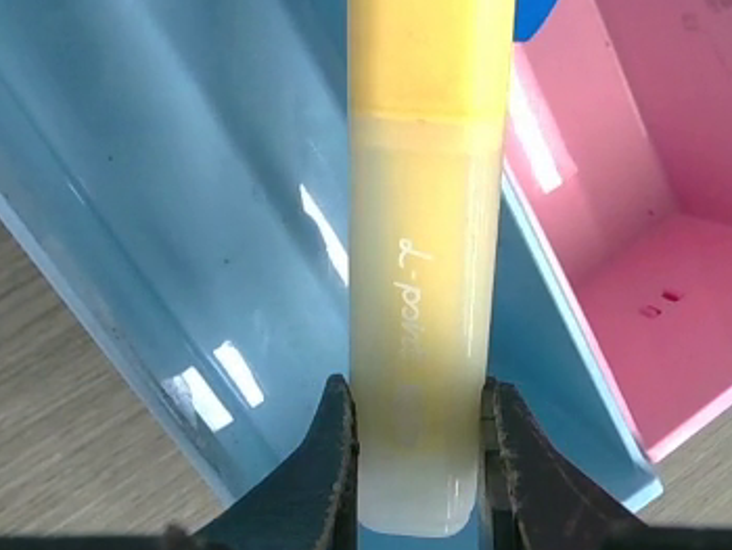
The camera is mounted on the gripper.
What's the distance between the surface at (693, 465) and the surface at (67, 241)? Use a full sentence.
The 3D distance between the surface at (693, 465) and the surface at (67, 241) comes to 21.8cm.
how much further is the surface at (128, 74) than the surface at (67, 241) from the cam
Use a full sentence.
Compared with the surface at (67, 241), the surface at (128, 74) is farther from the lens by 3.6cm.
Measure how much further back the surface at (229, 76) is relative to the surface at (375, 528). Use a full sentence.
Relative to the camera, the surface at (229, 76) is deeper than the surface at (375, 528) by 5.7cm.
The surface at (103, 400) and the surface at (693, 465): which one is nearer to the camera? Use a full sentence.
Of the surface at (103, 400) and the surface at (693, 465), the shallower in depth is the surface at (103, 400).
Give the depth of the surface at (563, 191) relative to the camera. Use a full sentence.
From where the picture was taken, the surface at (563, 191) is about 23.1cm away.
